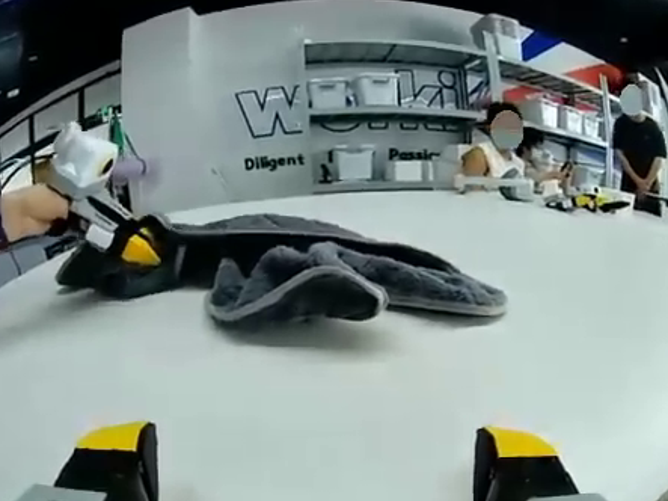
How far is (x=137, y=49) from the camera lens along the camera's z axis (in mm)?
2101

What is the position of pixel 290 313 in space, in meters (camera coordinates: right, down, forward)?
(-0.031, 0.044, 0.219)

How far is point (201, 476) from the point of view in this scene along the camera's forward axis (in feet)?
0.35

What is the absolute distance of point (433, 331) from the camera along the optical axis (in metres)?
0.22

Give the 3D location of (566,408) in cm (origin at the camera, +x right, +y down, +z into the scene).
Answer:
(13.1, 8.2, 12.6)

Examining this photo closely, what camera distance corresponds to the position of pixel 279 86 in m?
2.55

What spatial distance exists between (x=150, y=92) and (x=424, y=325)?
3.01m

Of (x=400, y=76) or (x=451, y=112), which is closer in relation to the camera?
(x=451, y=112)

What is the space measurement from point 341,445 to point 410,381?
0.202 feet

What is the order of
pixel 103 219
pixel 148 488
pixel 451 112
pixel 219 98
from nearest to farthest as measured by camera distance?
pixel 148 488 → pixel 103 219 → pixel 451 112 → pixel 219 98

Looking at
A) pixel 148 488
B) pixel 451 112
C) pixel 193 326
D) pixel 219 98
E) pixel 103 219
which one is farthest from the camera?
pixel 219 98

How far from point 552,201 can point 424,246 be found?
28.15 inches

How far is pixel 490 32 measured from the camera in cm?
201.0

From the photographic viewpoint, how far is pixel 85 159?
0.853ft

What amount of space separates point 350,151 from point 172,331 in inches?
88.34

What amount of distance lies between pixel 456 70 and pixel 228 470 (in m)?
3.33

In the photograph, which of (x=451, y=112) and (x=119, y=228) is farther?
(x=451, y=112)

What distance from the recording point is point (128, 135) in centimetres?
230.6

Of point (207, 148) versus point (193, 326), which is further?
point (207, 148)

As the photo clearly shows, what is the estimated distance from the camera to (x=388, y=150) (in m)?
2.75

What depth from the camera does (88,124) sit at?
278.6cm

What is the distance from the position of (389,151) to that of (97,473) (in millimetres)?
2928

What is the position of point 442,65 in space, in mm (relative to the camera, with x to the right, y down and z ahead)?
(1039, -1767, 2540)
